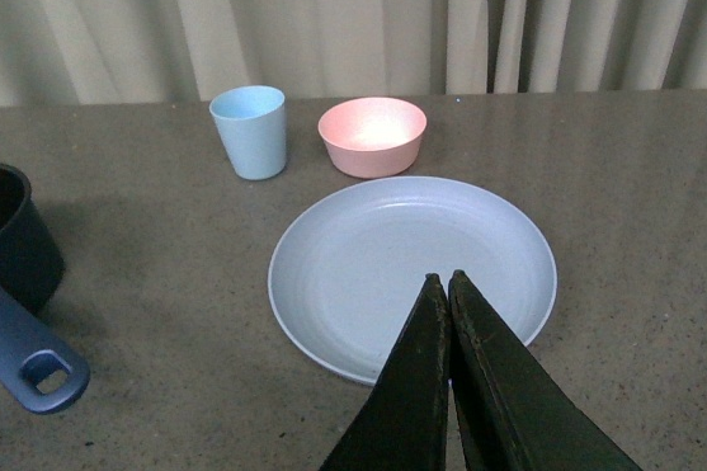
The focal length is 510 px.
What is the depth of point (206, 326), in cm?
38.5
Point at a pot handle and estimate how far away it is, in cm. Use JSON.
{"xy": [32, 356], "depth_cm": 25.7}
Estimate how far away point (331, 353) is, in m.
0.351
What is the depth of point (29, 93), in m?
0.732
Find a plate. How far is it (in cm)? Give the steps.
Pixel: (348, 268)
Edges: (272, 308), (543, 238)
Size in the image = sqrt((543 - 272)^2 + (308 - 238)^2) = 280 px
True size ≈ 22.3 cm
Depth = focal length * true size / size in the image = 510 * 22.3 / 280 = 40.6 cm
